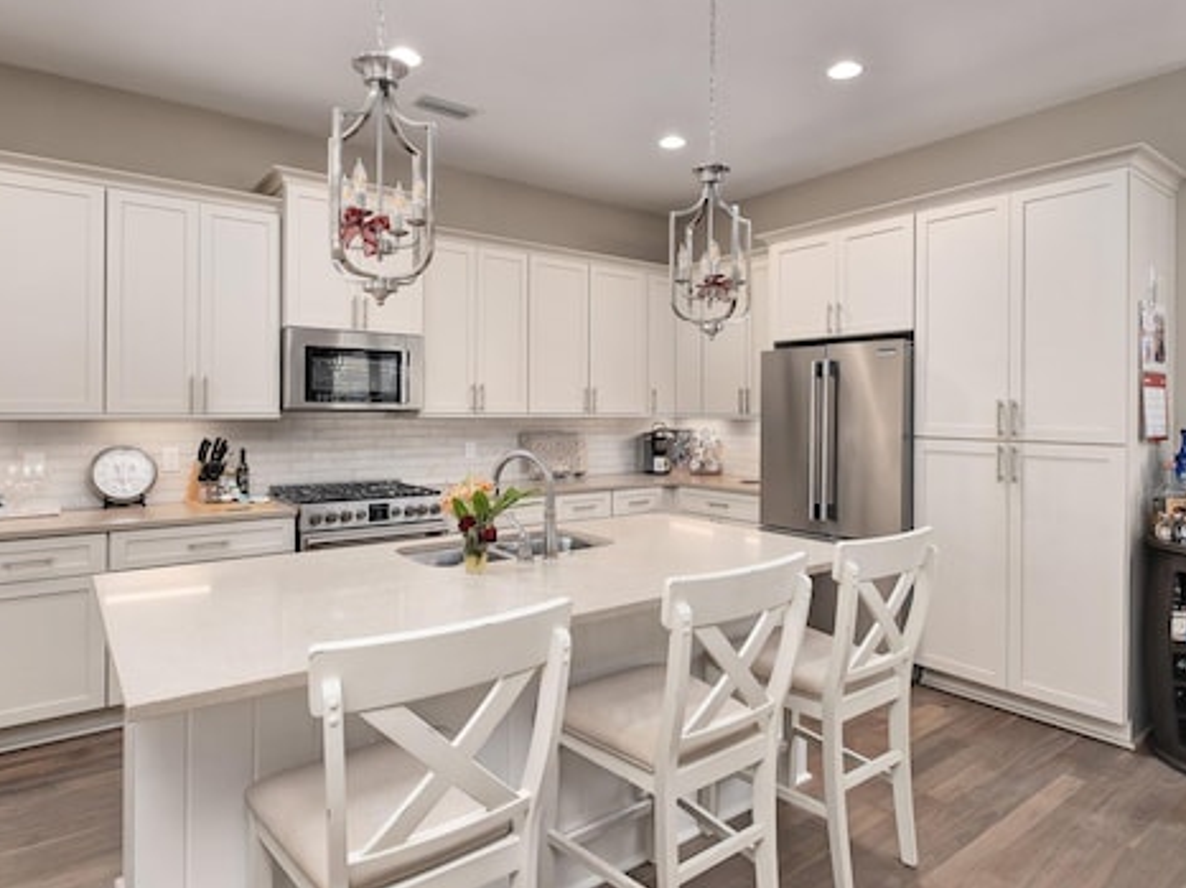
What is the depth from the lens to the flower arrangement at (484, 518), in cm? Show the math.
Edges: (478, 480), (478, 568)
Real size across the line of sight ≈ 25.5 cm
Apparent size = 568 - 480 = 88 px
Focal length ≈ 760 px
Distance = focal length * real size / apparent size = 760 * 25.5 / 88 = 220.2 cm
